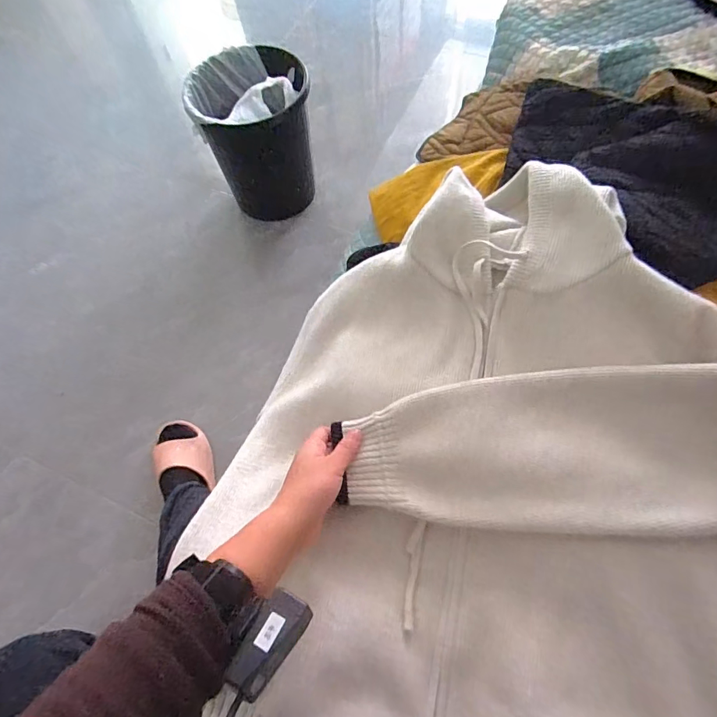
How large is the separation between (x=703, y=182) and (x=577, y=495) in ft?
1.34

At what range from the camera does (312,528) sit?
419 millimetres

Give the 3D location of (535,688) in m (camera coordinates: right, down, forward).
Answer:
(0.151, 0.281, 0.390)

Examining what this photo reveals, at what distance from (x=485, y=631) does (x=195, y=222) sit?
1144mm

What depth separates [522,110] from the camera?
28.60 inches

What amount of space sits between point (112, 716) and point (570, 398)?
17.00 inches

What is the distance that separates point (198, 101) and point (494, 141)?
2.216 feet

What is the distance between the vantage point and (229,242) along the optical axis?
1191 millimetres

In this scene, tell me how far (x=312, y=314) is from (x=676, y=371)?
41.7cm

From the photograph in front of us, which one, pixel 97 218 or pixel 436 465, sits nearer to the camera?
pixel 436 465

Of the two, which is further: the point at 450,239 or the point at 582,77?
the point at 582,77

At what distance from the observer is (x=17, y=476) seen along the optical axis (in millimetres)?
916

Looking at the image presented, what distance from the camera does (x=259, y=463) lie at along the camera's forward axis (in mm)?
541

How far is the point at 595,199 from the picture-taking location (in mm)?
489

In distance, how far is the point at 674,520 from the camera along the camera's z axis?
0.40 meters

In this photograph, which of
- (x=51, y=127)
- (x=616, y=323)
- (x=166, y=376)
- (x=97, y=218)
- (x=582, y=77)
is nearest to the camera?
(x=616, y=323)

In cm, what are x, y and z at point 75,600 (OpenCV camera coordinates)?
(-52.5, 45.1, 85.1)

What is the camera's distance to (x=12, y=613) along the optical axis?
2.831 feet

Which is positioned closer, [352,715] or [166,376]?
[352,715]

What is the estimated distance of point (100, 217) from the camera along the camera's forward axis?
121.7cm

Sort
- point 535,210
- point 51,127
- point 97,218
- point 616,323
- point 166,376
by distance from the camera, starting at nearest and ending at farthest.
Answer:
point 616,323 < point 535,210 < point 166,376 < point 97,218 < point 51,127

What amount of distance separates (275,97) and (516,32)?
475 millimetres

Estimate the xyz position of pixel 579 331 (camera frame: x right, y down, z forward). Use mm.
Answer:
(232, -28, 480)
